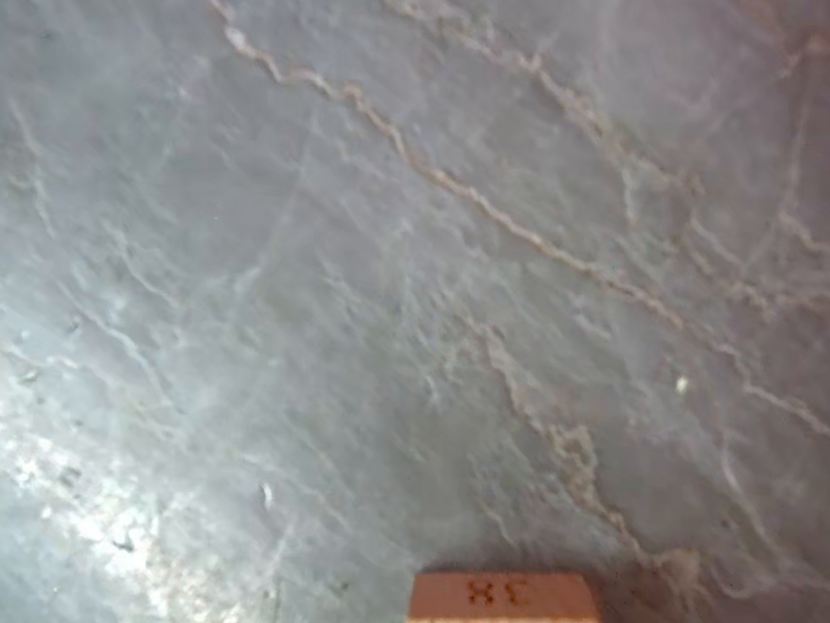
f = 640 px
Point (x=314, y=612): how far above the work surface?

It's 0.0 inches up.

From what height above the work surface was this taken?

The camera is at 3.5 inches.

